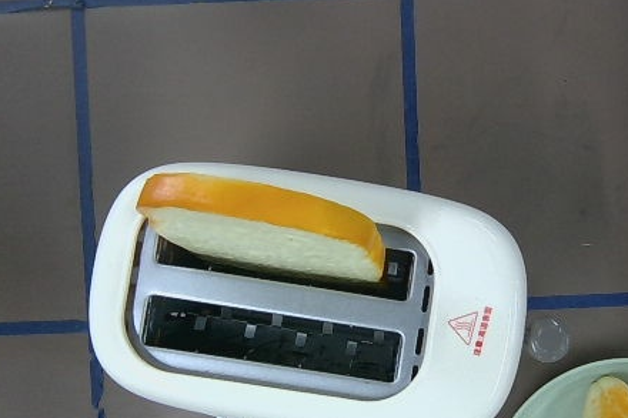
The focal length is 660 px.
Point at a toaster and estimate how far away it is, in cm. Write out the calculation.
Location: (406, 357)
Edge pixels: (93, 269), (523, 335)
Span in pixels = √((523 − 93)² + (335 − 269)²) = 435 px
Physical span ≈ 22.0 cm
Distance = focal length × physical span ÷ span in pixels = 660 × 22.0 ÷ 435 = 33.4 cm
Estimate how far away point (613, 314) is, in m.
0.501
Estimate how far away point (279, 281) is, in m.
0.338
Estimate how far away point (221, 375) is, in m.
0.336
